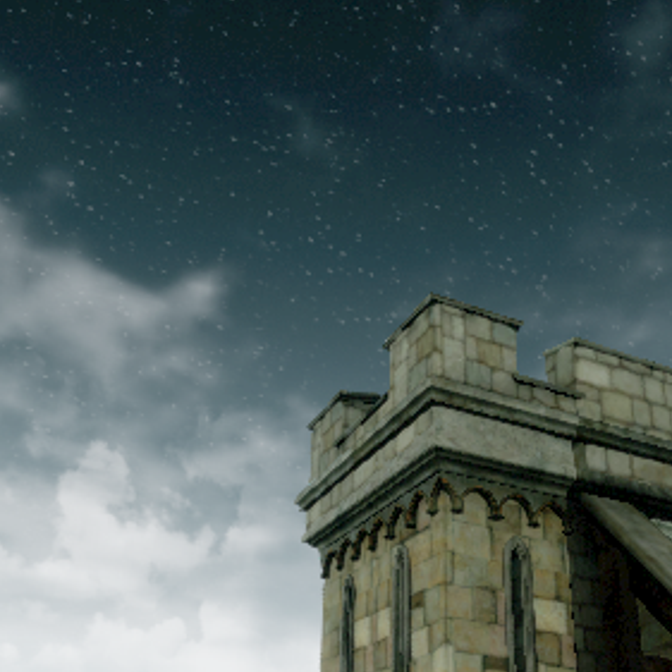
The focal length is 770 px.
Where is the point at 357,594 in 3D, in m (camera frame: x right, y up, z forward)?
(0.30, -3.56, 9.93)

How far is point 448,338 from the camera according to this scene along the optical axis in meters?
9.48

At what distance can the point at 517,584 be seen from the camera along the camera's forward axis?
847cm

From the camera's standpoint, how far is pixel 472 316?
982 centimetres

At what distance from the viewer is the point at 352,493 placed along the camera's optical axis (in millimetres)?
10390

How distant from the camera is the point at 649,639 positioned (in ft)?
25.8

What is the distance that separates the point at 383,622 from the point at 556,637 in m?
2.10

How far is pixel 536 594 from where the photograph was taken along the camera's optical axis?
27.6 ft

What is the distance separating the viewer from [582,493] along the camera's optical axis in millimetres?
9295

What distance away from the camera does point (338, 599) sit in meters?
10.5

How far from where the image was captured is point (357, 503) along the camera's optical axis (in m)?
10.1

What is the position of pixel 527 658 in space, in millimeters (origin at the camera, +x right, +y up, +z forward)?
(2144, -3612, 7930)

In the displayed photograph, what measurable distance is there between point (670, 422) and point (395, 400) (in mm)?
3856

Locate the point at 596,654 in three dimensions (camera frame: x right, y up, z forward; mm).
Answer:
(3053, -3721, 8292)
